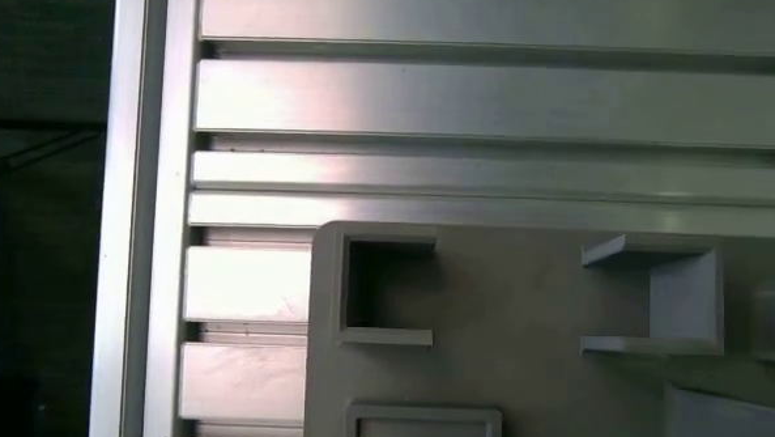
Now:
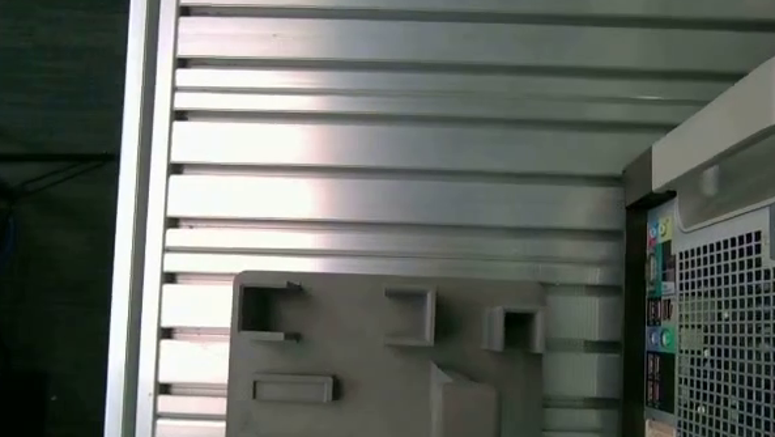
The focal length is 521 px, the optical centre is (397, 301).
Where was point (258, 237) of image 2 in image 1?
[350, 166]
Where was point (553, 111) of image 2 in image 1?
out of view
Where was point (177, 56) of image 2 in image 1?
out of view
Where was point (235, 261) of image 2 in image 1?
[310, 210]
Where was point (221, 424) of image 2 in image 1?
out of view
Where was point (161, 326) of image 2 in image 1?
[184, 318]
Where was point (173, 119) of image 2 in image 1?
out of view
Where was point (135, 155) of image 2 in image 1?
[137, 26]
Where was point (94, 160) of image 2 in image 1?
[91, 129]
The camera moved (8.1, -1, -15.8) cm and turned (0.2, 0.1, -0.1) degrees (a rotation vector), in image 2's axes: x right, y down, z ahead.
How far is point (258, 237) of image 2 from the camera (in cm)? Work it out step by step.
Match in image 1: (350, 166)
Lens distortion: small
Without the rotation = (350, 166) rotated by (-0.2, -0.1, 0.1) degrees = (349, 168)
Shift in x = 349 - 258 = 91 px
Pixels from centre = 349 - 397 = -48 px
Depth = (focal length * move right - pixels from centre * move ahead) / shift = (521 * 8.1 - (-48) * (-15.8)) / 91 = (4220.1 - 758.4) / 91 = 3461.7 / 91 = 38.0 cm
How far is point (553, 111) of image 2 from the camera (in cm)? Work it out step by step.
Match in image 1: out of view, so can't triangulate
Depth by eye ~ 37.6 cm
